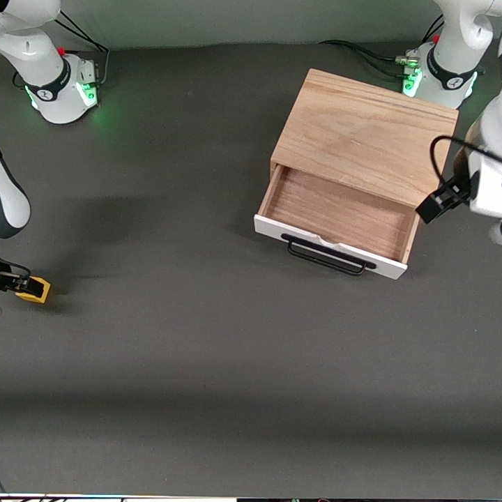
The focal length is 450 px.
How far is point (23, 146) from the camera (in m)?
1.25
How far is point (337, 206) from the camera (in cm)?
100.5
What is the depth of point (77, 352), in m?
1.04
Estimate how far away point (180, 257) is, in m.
1.12
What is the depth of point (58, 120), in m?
1.25
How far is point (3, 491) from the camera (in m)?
0.95
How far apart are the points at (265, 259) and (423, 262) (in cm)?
37.6
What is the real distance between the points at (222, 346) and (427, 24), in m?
1.05
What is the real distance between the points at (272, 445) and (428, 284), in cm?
51.0
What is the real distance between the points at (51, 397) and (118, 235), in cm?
40.4
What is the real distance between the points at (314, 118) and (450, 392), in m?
0.66
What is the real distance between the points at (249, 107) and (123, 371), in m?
0.76
